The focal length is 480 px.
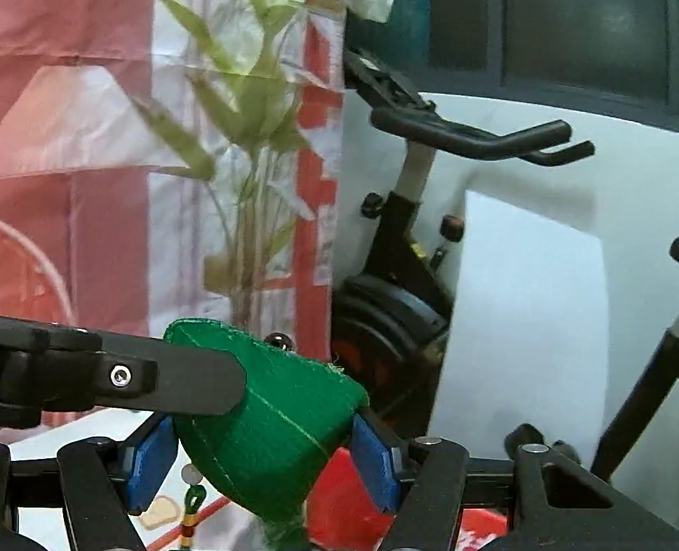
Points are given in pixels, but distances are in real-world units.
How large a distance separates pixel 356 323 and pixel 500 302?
0.312m

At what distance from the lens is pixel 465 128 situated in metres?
0.986

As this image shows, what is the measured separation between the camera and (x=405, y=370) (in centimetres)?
96.9

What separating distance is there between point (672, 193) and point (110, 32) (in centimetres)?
106.0

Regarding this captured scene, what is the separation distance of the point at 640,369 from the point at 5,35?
4.107 ft

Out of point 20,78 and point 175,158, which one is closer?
point 20,78

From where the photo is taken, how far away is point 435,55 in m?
1.296

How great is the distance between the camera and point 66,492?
6.5 centimetres

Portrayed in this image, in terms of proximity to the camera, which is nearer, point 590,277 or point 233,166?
point 233,166

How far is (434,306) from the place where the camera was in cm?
94.8

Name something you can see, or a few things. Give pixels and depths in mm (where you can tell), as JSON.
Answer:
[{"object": "toy", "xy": [280, 428], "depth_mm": 127}, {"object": "red box", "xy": [346, 507], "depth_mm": 380}, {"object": "beaded string", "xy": [191, 507]}]

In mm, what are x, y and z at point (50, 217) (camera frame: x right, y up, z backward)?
(-310, 67, -466)

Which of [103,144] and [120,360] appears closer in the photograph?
[120,360]

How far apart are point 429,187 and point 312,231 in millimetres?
396

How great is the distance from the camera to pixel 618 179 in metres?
0.941

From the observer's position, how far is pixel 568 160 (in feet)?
3.059

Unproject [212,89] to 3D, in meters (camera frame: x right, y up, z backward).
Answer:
(-0.162, 0.251, -0.611)

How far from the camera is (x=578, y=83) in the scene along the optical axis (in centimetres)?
106.4
